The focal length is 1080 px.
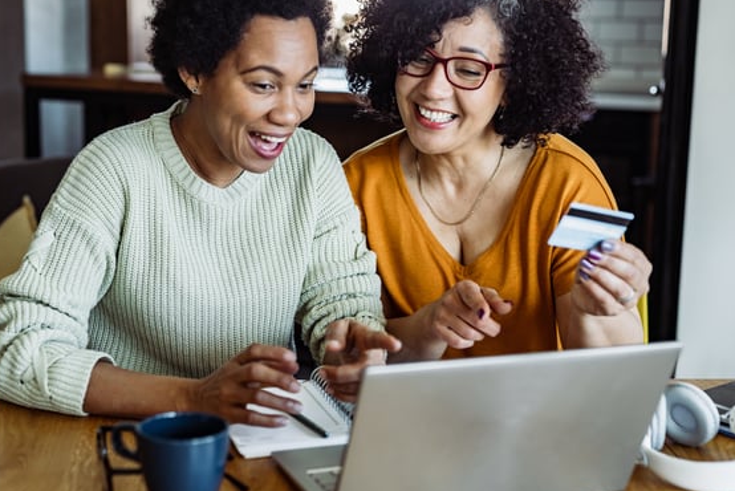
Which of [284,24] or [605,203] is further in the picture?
[605,203]

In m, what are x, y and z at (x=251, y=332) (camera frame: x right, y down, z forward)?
(-0.17, 0.13, 1.59)

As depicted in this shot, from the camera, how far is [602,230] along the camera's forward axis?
1154 mm

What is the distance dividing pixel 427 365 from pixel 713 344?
203cm

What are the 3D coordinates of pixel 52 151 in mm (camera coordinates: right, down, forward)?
(-1385, -411, 4721)

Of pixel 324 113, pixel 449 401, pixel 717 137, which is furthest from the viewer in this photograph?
pixel 324 113

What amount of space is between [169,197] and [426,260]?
1.52 ft

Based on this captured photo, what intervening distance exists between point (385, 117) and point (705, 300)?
126cm

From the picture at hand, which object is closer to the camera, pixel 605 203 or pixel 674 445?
pixel 674 445

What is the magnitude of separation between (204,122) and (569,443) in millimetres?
752

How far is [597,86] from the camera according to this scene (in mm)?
4783

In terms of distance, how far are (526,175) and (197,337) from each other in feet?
1.97

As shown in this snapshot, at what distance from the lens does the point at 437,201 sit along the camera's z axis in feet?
5.97

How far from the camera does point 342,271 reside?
1612mm

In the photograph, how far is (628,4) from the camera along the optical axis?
4.82 m

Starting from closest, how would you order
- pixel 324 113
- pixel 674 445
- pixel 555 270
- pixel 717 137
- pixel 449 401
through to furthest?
pixel 449 401 → pixel 674 445 → pixel 555 270 → pixel 717 137 → pixel 324 113

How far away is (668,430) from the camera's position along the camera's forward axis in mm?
1215

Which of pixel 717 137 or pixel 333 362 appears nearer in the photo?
pixel 333 362

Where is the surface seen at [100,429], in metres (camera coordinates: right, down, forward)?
(-0.27, 0.19, 1.08)

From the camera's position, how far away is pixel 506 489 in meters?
1.02

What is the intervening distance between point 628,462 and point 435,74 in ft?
2.57

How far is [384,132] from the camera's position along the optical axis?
3925mm

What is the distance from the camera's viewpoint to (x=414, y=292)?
178cm
